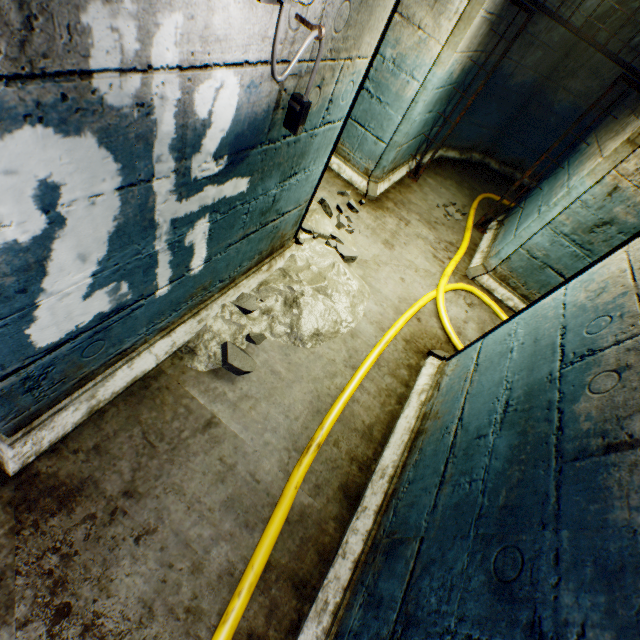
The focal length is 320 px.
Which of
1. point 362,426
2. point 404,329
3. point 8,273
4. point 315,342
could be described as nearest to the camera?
point 8,273

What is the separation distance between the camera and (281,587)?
5.39ft

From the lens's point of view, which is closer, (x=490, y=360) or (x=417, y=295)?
(x=490, y=360)

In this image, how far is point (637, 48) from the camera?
17.1 ft

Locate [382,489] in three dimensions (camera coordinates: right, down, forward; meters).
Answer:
(0.39, 1.06, 2.00)

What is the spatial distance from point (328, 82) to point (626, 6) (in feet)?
21.5

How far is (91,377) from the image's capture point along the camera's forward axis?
1642 mm

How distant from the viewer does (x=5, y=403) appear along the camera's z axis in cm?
125

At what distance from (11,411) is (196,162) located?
1.26 m

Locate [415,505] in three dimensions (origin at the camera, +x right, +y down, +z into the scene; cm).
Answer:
(49, 96, 165)

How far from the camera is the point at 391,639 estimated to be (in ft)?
3.90

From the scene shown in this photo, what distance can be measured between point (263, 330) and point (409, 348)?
1.37m

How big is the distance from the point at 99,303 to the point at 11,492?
3.28ft

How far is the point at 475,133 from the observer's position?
6.07m

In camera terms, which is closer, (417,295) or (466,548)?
(466,548)

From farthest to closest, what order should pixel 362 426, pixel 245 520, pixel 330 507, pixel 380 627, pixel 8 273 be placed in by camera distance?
1. pixel 362 426
2. pixel 330 507
3. pixel 245 520
4. pixel 380 627
5. pixel 8 273

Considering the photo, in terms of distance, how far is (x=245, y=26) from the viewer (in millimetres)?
998

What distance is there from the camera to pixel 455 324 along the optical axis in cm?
341

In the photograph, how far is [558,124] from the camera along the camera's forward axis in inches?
245

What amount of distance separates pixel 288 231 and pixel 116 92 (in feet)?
5.94

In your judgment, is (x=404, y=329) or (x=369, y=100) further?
(x=369, y=100)

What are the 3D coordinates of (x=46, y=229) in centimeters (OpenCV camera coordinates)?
(-78, -26, 91)

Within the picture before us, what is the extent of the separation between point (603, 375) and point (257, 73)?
5.61 ft
